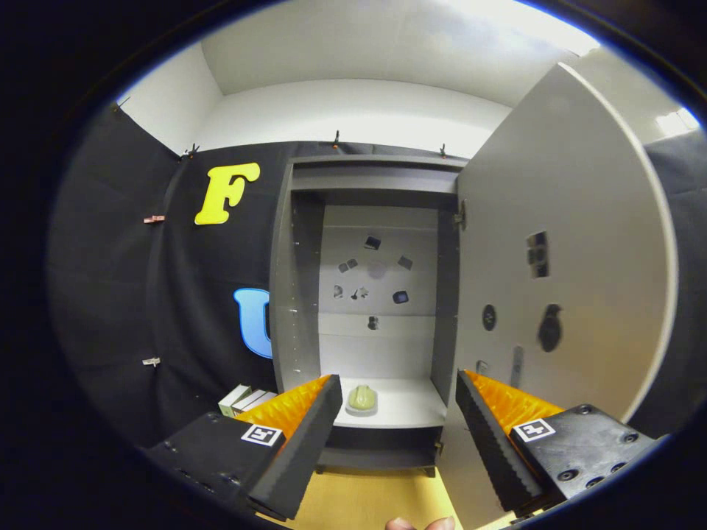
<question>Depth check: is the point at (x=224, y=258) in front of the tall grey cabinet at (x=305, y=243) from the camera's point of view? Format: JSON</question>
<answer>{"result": false}</answer>
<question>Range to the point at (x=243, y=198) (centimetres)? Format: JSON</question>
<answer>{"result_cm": 85.1}</answer>
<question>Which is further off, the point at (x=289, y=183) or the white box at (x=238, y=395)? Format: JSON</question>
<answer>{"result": "white box at (x=238, y=395)"}</answer>
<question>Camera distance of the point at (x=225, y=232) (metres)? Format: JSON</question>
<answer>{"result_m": 0.835}</answer>
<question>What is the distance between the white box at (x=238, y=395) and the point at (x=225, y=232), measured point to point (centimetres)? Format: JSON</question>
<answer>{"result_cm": 65.0}</answer>
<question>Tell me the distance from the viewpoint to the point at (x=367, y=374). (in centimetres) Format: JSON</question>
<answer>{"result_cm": 68.0}</answer>
